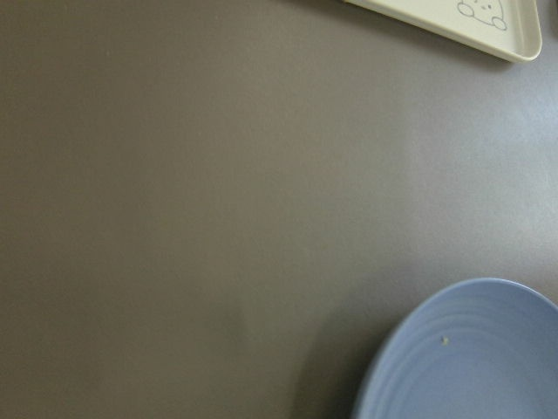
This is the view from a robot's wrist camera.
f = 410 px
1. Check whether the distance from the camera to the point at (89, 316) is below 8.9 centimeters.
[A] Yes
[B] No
[B] No
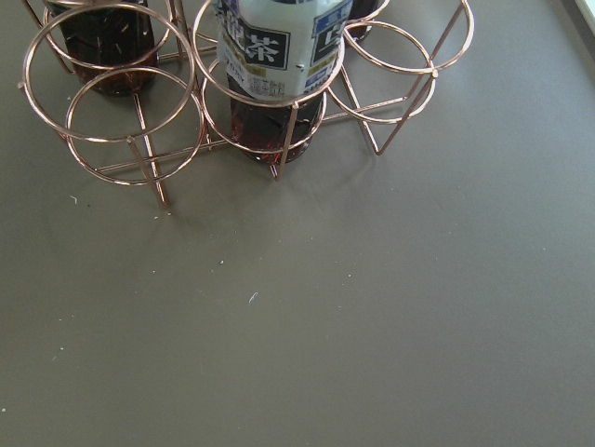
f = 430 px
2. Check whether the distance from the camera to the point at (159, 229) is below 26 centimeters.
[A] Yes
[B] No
[B] No
